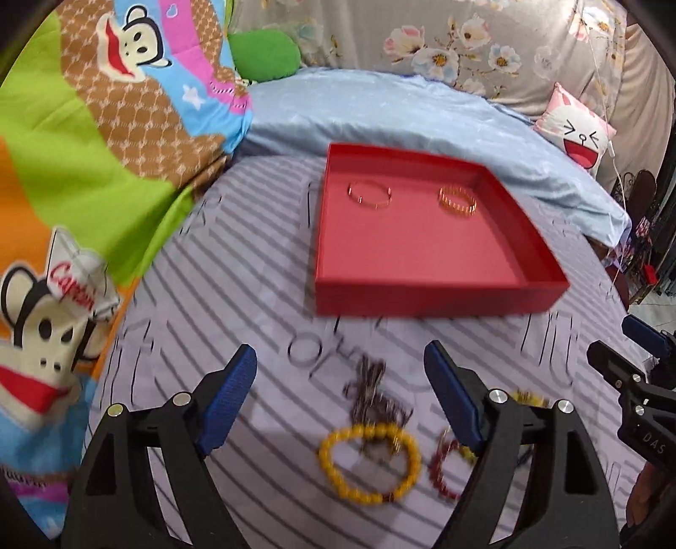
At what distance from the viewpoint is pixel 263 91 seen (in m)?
0.60

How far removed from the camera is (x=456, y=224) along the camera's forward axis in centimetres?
29.5

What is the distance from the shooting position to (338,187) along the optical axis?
12.88 inches

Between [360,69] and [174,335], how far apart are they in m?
1.23

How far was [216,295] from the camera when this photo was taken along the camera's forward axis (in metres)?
0.21

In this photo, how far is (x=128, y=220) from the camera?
8.73 inches

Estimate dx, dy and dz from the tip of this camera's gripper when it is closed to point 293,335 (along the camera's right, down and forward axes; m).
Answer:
(-0.034, 0.012, 0.063)

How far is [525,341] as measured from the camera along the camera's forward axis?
0.19 metres

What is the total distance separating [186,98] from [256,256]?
13.86 inches

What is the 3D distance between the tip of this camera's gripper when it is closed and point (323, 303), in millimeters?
59

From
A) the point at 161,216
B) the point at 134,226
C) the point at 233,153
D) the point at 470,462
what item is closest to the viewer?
the point at 470,462

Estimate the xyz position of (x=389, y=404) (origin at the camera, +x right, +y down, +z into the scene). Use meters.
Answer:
(0.035, 0.090, 0.160)

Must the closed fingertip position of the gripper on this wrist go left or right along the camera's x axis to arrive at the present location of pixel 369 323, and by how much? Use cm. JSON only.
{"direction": "right", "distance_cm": 2.6}

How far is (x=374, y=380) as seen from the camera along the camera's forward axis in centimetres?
17.2

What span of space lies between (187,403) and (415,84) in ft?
3.94

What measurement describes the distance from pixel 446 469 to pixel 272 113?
58.9cm

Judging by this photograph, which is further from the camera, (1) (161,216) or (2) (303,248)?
(1) (161,216)

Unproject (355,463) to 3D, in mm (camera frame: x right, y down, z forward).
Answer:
(11, 122, 135)

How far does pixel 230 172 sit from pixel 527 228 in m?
0.42

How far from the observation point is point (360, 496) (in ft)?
0.39

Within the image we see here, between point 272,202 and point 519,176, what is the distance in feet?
1.67

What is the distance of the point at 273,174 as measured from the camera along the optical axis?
0.35m

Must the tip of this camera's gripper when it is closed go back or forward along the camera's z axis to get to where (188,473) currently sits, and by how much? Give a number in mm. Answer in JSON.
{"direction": "back", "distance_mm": 90}

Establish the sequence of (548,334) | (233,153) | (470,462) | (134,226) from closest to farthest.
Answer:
(470,462) < (548,334) < (134,226) < (233,153)

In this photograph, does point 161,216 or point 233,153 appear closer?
point 161,216

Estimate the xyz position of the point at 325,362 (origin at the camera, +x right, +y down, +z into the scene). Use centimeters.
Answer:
(-0.9, 6.4, 18.1)

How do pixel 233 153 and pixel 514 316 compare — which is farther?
pixel 233 153
